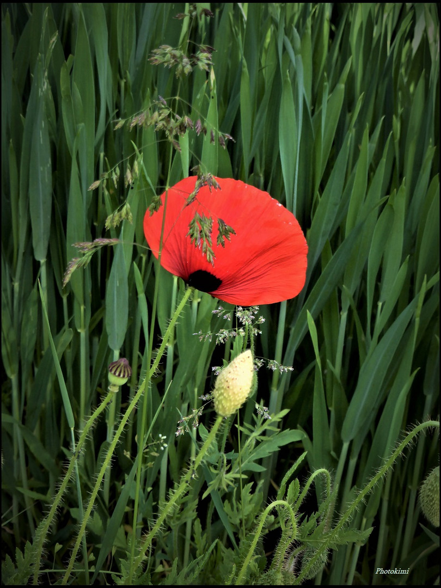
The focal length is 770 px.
the red poppy flower tip-to-tip length: 6.5cm
foreground pick, the broad green leaf near <374, 375> vs the hairy green stem near <121, 428>: the hairy green stem
the poppy stem near <178, 490> camera range: 26.8cm
